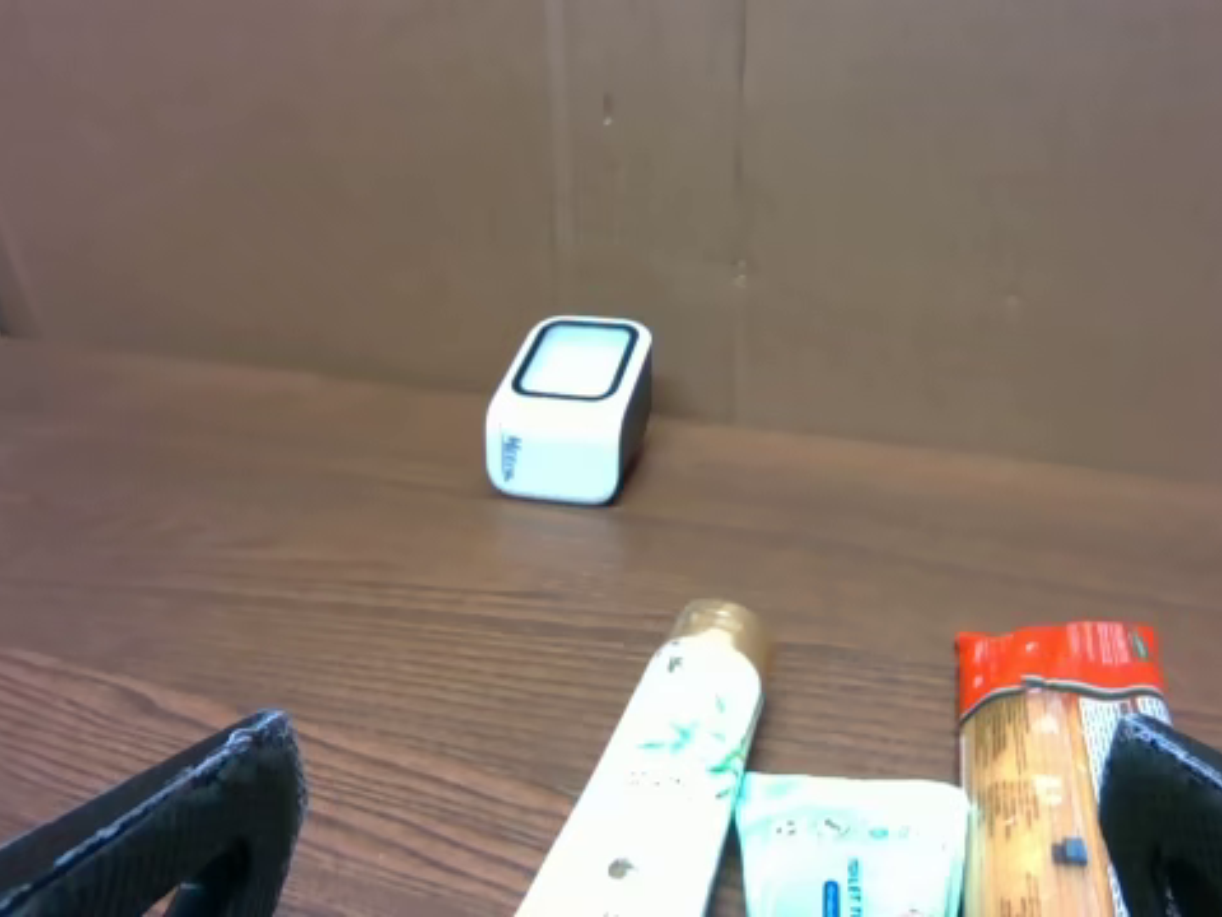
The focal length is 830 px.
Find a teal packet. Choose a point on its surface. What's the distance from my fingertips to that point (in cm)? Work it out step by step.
Where the fingertips would meet: at (696, 758), depth ~ 9.5 cm
Teal packet: at (849, 841), depth ~ 26.9 cm
Ahead = object depth - fingertip depth = 26.9 - 9.5 = 17.4 cm
Right of the fingertips ~ 5.0 cm
Down from the fingertips ~ 9.2 cm
Distance = sqrt(ahead**2 + right**2 + down**2) = sqrt(17.4**2 + 5.0**2 + 9.2**2) = 20.3 cm
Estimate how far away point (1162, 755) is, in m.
0.083
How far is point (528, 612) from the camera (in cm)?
42.8
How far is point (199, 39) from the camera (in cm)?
66.7
